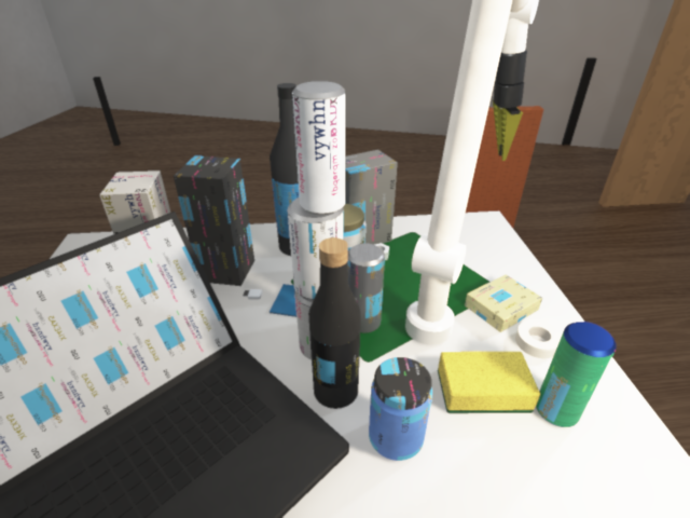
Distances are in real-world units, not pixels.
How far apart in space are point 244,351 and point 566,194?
2.537 m

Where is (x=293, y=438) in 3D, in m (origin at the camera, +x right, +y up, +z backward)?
(-0.060, -0.210, -0.521)

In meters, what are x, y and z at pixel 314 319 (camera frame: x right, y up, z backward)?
(-0.034, -0.068, -0.495)

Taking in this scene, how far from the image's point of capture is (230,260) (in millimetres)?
737

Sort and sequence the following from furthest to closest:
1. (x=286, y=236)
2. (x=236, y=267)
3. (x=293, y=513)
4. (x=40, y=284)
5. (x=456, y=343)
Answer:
(x=286, y=236) > (x=236, y=267) > (x=456, y=343) > (x=40, y=284) > (x=293, y=513)

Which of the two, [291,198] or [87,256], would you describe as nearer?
[87,256]

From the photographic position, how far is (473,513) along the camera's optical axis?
46.5 cm

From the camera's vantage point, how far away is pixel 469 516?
462mm

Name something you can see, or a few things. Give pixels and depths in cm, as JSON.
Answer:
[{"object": "box", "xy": [372, 192], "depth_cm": 79.6}, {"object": "laptop", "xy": [143, 393], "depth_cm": 56.0}, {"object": "can", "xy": [367, 283], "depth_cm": 61.5}]

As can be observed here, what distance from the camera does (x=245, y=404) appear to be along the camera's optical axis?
1.836 feet

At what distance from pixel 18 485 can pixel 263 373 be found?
0.283 metres

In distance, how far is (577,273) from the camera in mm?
2021

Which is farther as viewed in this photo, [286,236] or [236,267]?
[286,236]

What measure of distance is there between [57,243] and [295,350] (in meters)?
2.093

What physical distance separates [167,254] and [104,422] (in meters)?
0.217

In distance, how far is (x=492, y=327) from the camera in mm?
687

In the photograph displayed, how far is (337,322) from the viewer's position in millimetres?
485

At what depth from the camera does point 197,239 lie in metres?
0.721
